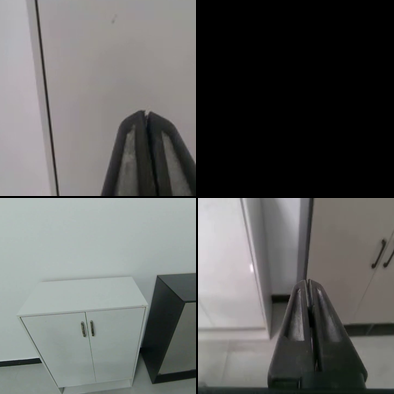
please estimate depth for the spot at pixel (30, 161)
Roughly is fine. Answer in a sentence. Looking through the camera, the spot at pixel (30, 161) is about 919 mm away.
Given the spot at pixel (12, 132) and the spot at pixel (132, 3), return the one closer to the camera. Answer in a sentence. Of the spot at pixel (12, 132) and the spot at pixel (132, 3), the one in front from the camera's view is the spot at pixel (132, 3).
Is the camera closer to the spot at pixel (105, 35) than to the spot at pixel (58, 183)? Yes
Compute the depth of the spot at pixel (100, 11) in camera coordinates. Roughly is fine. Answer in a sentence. The spot at pixel (100, 11) sits 424 mm from the camera.
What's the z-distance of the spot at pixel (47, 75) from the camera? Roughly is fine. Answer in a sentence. In this image, the depth of the spot at pixel (47, 75) is roughly 458 mm.
